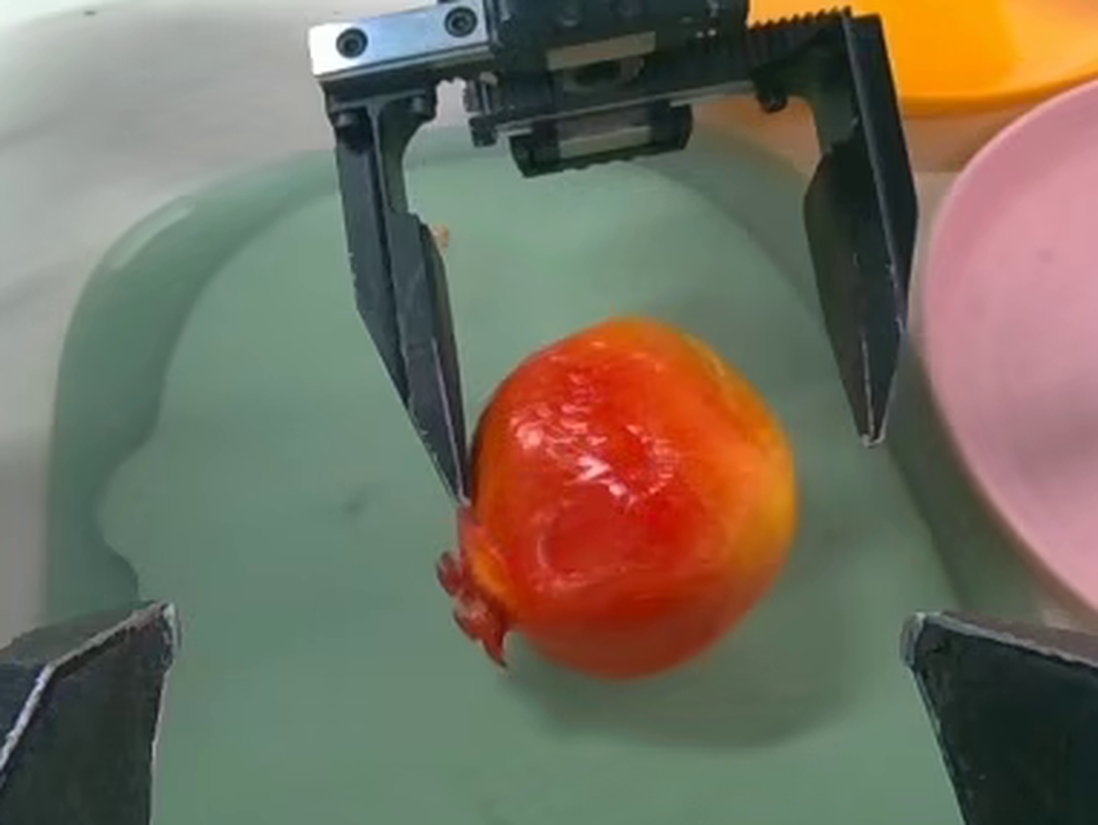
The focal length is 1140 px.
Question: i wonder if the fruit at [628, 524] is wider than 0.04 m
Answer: yes

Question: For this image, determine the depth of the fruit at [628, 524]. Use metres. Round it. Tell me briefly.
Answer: 0.20 m, roughly.

